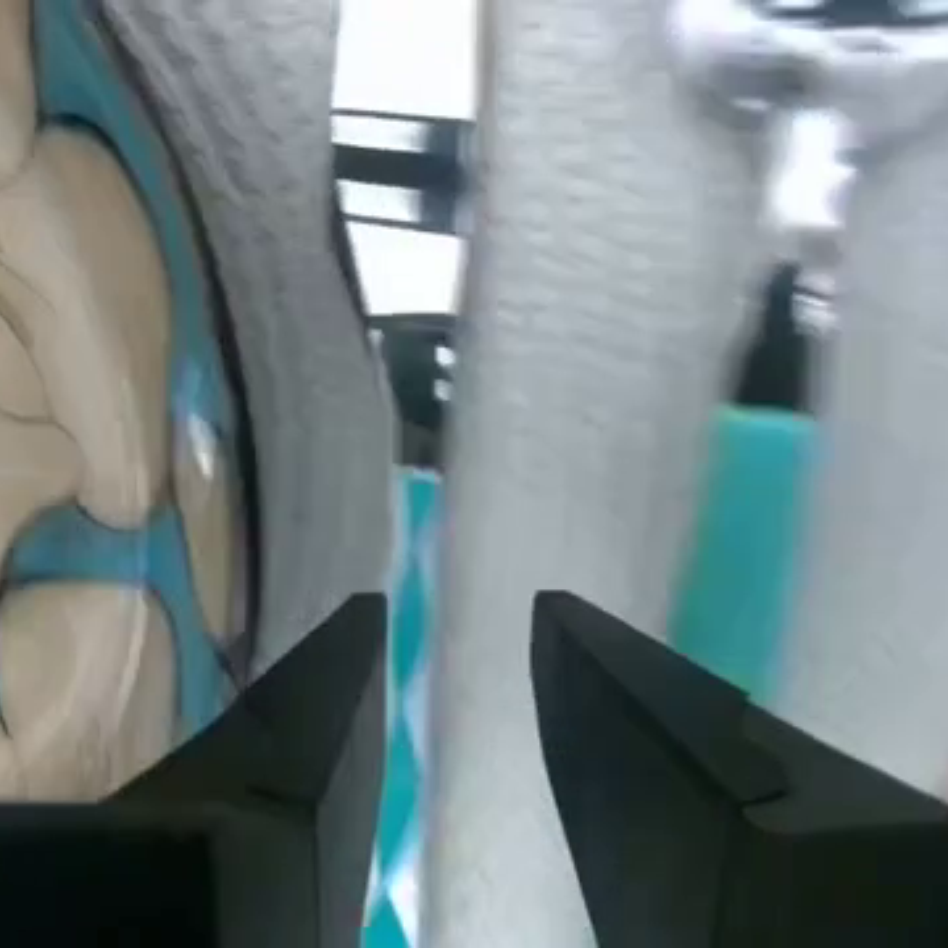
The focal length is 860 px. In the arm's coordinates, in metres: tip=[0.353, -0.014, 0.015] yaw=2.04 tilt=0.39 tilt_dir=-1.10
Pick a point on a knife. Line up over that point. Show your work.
Knife: pixel (412, 670)
Spot straight below the gripper: (489, 574)
Error right in the picture ≈ -0.010 m
Error up in the picture ≈ -0.017 m
Picture right, in the arm's axes = (cos(yaw), sin(yaw)) = (cos(2.04), sin(2.04)) = (-0.452, 0.892)
Picture up, in the arm's axes = (-sin(yaw), cos(yaw)) = (-0.892, -0.452)
Move = error right × picture right + error up × picture up = -0.010 × (-0.452, 0.892) + (-0.017) × (-0.892, -0.452) = (0.020, -0.001) m
Target = tip + move = (0.353, -0.014) + (0.020, -0.001) = (0.373, -0.015) m
Length of the move = √(0.020² + (-0.001)²) = 0.02002 m
Lined up already (within 0.02 m)? 0.02002 ≥ 0.02, so no
